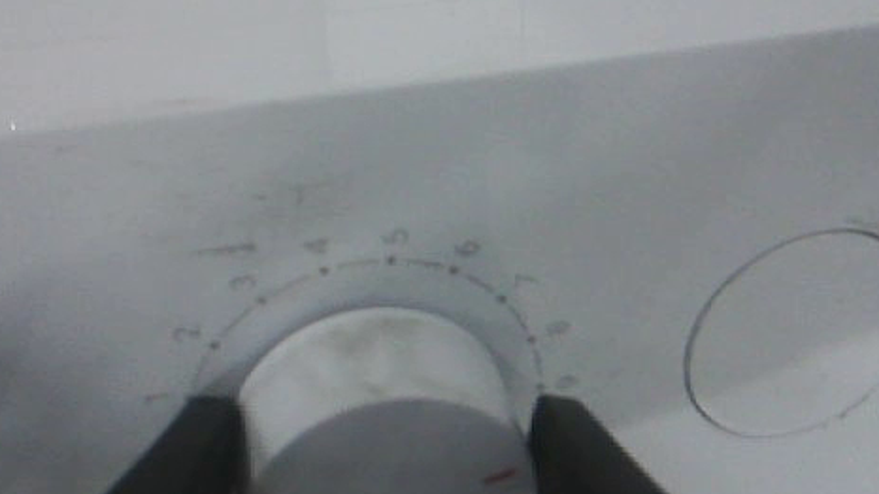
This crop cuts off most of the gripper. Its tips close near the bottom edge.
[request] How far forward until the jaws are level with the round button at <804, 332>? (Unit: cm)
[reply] 1.6 centimetres
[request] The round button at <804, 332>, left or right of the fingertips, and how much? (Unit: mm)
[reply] right by 59 millimetres
